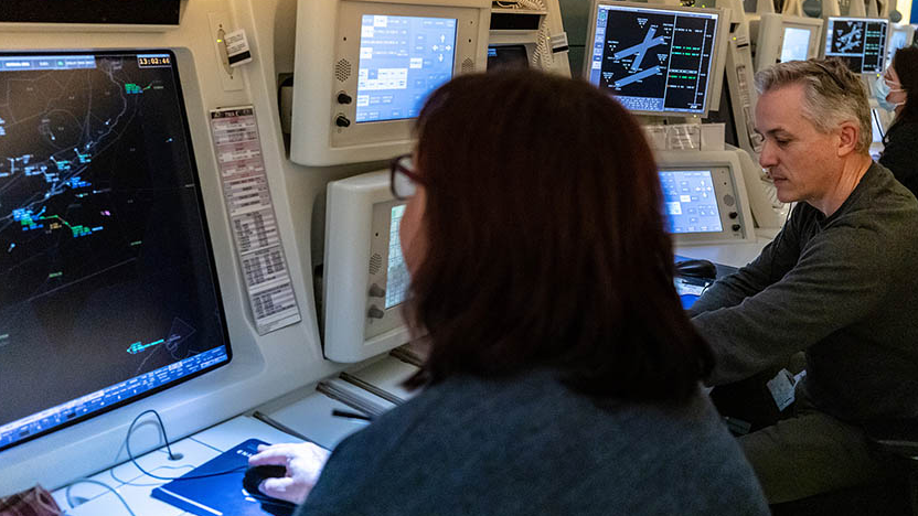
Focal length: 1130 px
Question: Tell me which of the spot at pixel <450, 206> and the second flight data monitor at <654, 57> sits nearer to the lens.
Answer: spot at pixel <450, 206>

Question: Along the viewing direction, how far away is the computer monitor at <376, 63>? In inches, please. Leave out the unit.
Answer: 80.1

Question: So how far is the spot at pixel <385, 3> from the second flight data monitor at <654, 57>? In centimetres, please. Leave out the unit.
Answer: 147.1

